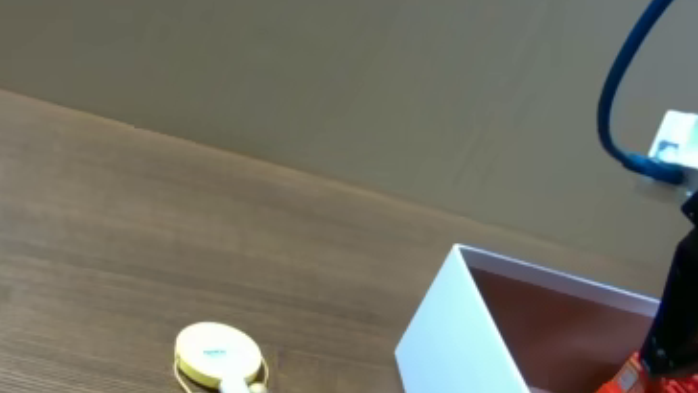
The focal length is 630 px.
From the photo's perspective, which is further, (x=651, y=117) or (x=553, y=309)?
(x=651, y=117)

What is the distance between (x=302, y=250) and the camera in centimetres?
49.0

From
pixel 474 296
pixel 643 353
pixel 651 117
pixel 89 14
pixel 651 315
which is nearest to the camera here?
pixel 474 296

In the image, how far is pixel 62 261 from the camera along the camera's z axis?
368 millimetres

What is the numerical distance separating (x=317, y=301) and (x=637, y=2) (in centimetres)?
40.0

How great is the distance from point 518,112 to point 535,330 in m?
0.276

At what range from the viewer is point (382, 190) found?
650 mm

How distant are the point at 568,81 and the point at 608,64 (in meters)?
0.037

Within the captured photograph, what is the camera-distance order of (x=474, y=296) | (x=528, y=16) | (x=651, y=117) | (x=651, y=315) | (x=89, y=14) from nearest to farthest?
(x=474, y=296)
(x=651, y=315)
(x=89, y=14)
(x=528, y=16)
(x=651, y=117)

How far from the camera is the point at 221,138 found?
598 millimetres

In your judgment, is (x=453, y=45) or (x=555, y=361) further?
(x=453, y=45)

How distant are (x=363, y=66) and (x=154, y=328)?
332 millimetres

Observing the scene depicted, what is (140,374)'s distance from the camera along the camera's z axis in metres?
0.315

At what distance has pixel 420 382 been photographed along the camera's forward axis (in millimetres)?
366

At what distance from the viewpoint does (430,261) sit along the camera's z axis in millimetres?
555

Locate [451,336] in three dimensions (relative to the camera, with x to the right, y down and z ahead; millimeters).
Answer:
(55, 77, 347)

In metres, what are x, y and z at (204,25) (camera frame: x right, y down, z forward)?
(-0.129, -0.151, 0.547)

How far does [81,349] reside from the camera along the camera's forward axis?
313mm

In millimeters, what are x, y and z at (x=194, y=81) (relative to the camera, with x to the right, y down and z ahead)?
(-144, -106, 568)

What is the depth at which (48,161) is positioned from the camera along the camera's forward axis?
464 millimetres

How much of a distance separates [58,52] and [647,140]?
0.573 metres

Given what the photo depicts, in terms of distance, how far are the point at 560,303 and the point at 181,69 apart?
37.2 centimetres

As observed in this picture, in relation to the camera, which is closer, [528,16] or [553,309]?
[553,309]
